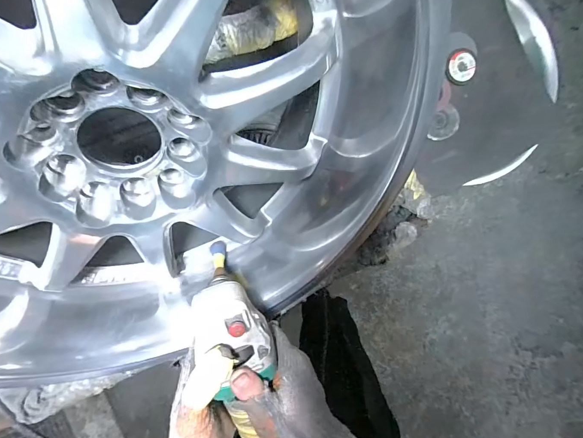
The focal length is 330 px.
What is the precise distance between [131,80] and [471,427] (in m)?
1.487

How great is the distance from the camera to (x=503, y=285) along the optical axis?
117.6 cm

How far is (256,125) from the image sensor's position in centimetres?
62.1

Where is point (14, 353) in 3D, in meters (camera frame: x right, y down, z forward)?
(-0.260, 0.126, 0.303)

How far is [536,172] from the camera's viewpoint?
112.1cm

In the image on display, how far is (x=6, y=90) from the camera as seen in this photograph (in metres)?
0.186

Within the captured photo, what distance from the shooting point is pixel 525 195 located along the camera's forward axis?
112.5 cm

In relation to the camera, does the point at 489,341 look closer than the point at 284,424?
No

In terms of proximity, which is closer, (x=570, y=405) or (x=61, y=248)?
(x=61, y=248)

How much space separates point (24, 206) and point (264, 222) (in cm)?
24.5

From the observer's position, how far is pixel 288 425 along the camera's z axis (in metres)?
0.290

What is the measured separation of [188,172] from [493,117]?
735 mm

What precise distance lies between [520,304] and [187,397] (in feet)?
4.225

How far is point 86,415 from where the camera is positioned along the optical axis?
3.410 ft

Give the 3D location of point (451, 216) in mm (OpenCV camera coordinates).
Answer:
(557, -10, 1153)

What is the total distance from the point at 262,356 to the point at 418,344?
1037 millimetres

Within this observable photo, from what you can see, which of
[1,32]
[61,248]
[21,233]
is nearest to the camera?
[1,32]

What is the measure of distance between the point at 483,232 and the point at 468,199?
0.122m

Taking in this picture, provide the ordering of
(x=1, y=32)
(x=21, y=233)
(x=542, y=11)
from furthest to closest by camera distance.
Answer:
(x=542, y=11)
(x=21, y=233)
(x=1, y=32)

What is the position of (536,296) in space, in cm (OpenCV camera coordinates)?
(86.6, 27.5, 117.6)

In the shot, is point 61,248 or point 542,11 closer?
point 61,248

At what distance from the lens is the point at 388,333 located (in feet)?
3.743

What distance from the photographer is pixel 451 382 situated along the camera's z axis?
3.875ft
